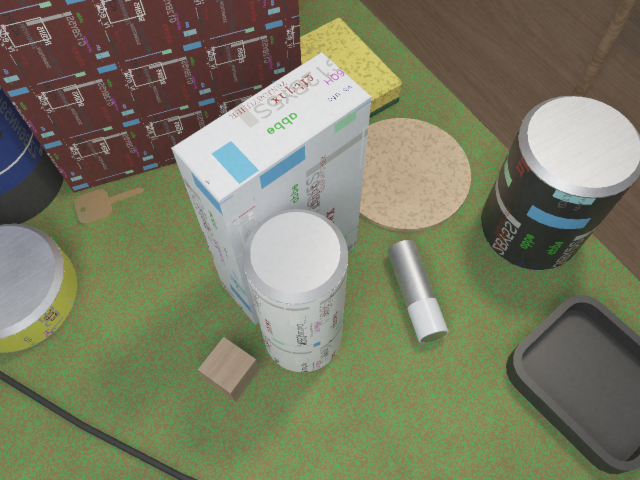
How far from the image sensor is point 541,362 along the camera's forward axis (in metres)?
0.418

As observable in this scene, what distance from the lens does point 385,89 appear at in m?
0.497

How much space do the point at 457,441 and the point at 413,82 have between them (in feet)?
0.970

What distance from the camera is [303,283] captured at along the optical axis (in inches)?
11.92

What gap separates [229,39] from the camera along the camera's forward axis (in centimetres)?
40.4

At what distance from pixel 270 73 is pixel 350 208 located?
12.2cm

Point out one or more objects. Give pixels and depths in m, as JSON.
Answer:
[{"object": "key", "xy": [100, 204], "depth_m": 0.475}, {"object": "can", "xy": [298, 286], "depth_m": 0.302}]

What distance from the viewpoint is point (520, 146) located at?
0.373 meters

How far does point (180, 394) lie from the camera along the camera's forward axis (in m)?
0.412

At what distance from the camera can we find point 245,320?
436 millimetres

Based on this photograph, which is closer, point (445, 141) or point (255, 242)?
point (255, 242)

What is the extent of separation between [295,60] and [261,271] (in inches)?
7.76

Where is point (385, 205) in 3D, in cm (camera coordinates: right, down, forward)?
(5.0, -2.6, 47.2)

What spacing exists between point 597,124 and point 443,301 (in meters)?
0.153

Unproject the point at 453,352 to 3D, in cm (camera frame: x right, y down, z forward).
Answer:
(9.1, 7.7, 42.4)

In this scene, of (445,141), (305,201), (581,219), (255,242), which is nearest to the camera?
(255,242)

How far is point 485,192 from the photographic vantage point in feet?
1.581

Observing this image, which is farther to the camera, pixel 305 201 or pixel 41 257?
pixel 41 257
